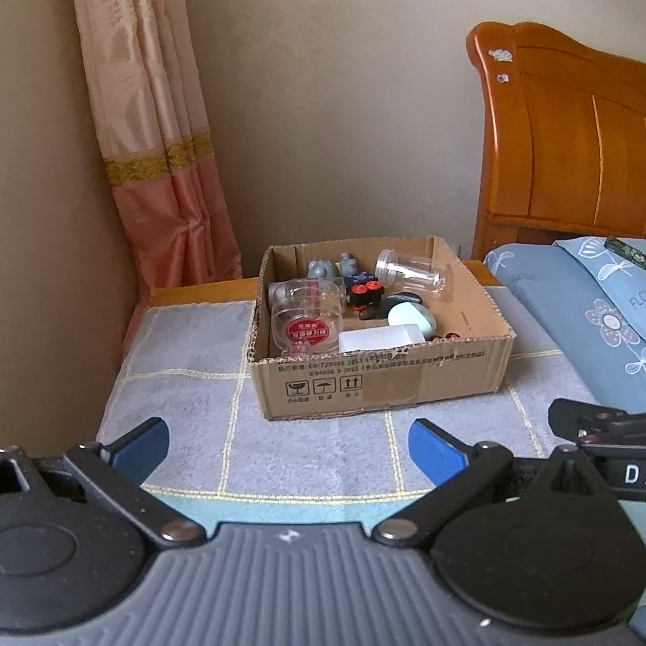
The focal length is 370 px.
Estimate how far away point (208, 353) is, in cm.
44.2
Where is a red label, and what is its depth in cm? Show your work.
Location: (313, 330)
Opposite edges: (285, 328), (328, 333)
Span in the image = √((328 - 285)² + (333 - 328)²) = 43 px
True span ≈ 4.3 cm
Depth = focal length × true span / span in the image = 370 × 4.3 / 43 = 37.0 cm
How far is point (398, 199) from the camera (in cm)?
99.0
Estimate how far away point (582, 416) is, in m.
0.11
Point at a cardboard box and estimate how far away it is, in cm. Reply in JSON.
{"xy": [441, 368], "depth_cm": 31.9}
